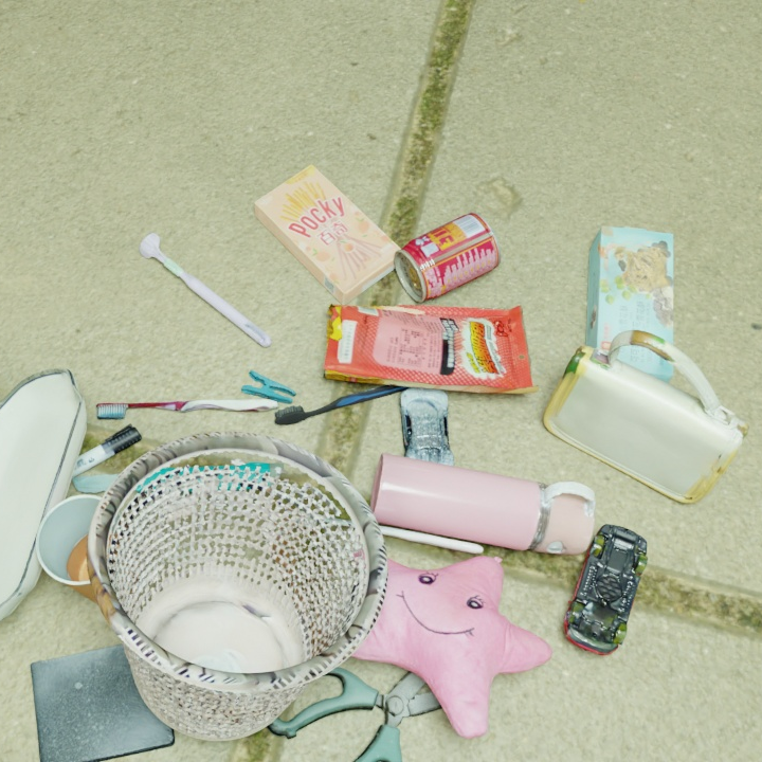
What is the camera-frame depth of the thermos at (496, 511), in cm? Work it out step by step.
Edge pixels: (371, 489), (594, 523)
Real size parallel to the image plane ≈ 20.7 cm
Size in the image = √((594 - 371)² + (523 - 489)²) = 226 px
Focal length ≈ 970 px
Distance from the camera = focal length · real size / size in the image = 970 · 20.7 / 226 = 88.8 cm
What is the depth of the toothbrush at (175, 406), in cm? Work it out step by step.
Edge pixels: (96, 411), (278, 406)
Real size parallel to the image plane ≈ 18.5 cm
Size in the image = √((278 - 96)² + (411 - 406)²) = 182 px
Distance from the camera = focal length · real size / size in the image = 970 · 18.5 / 182 = 98.6 cm
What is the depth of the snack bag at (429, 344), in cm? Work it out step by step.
Edge pixels: (326, 348), (527, 349)
Real size parallel to the image plane ≈ 20.3 cm
Size in the image = √((527 - 326)² + (349 - 348)²) = 201 px
Distance from the camera = focal length · real size / size in the image = 970 · 20.3 / 201 = 98.0 cm
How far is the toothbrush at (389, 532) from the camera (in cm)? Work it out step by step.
Edge pixels: (313, 517), (483, 551)
Real size parallel to the image plane ≈ 16.3 cm
Size in the image = √((483 - 313)² + (551 - 517)²) = 173 px
Distance from the camera = focal length · real size / size in the image = 970 · 16.3 / 173 = 91.4 cm
